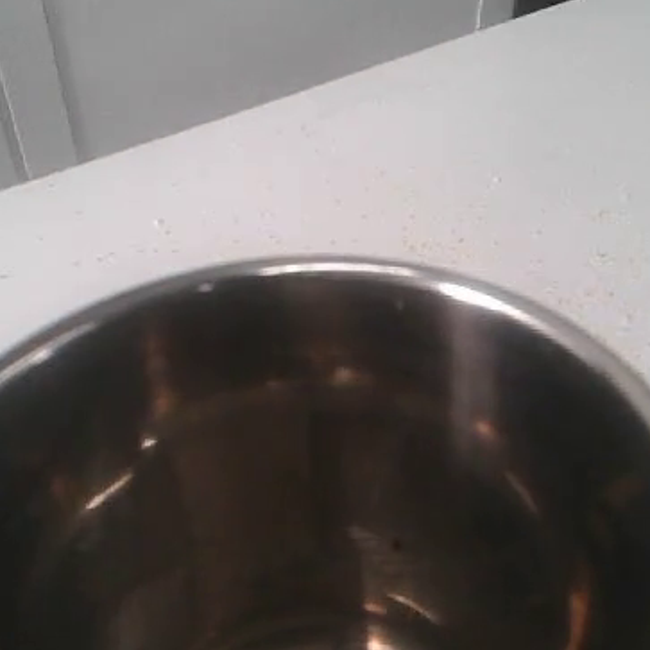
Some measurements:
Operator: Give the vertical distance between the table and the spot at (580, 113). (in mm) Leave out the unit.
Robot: 0
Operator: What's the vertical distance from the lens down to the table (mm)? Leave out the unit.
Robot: 247
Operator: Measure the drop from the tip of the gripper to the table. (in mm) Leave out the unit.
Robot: 140
